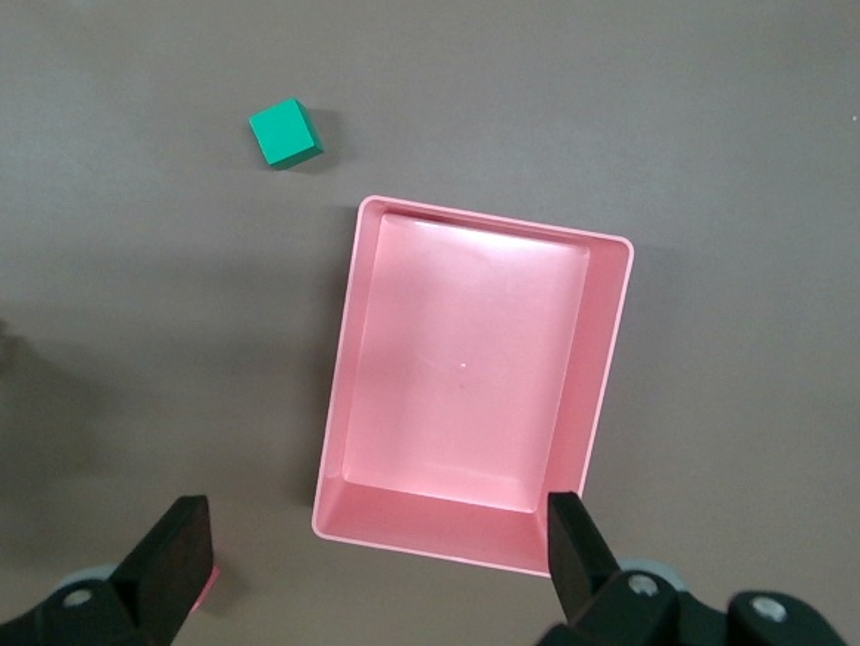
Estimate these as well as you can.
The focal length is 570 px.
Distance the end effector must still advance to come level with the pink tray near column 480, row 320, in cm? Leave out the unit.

43.9

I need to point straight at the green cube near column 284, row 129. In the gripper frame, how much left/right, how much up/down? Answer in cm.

11.1 left, 17.0 up

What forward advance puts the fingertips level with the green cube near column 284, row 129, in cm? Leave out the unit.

40.0

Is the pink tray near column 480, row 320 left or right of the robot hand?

right

